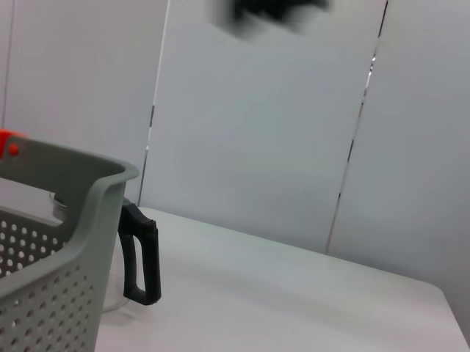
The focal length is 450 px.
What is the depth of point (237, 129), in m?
0.853
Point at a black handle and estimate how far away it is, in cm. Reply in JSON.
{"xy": [134, 224], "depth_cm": 47.0}
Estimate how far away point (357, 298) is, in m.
0.659
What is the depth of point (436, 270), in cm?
80.5
